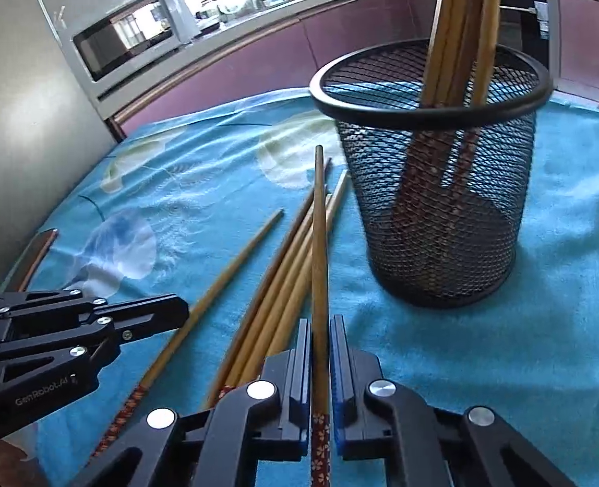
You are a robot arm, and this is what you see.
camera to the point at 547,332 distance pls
around 10.6 cm
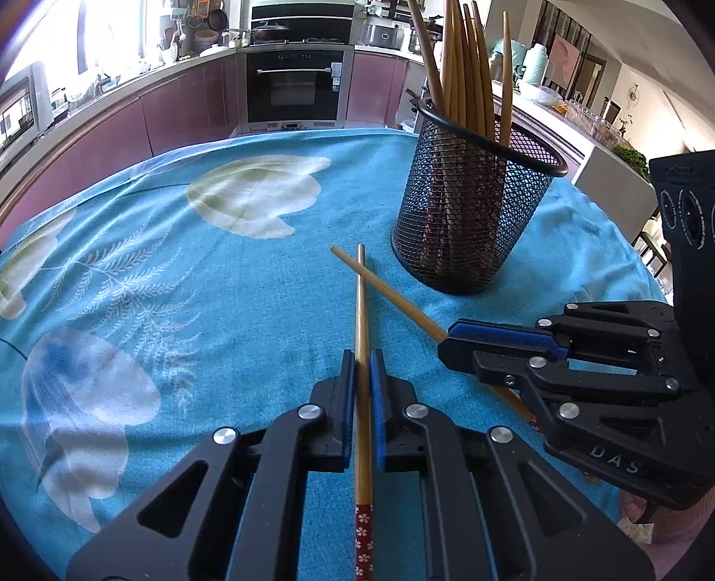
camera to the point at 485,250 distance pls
around 14.3 cm
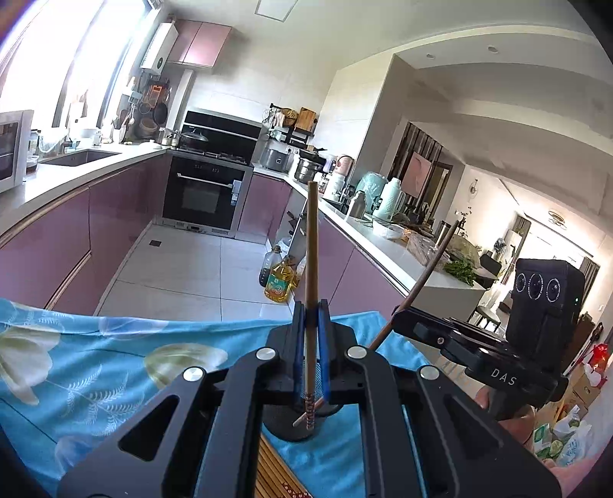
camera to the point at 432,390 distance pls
around 5.7 cm
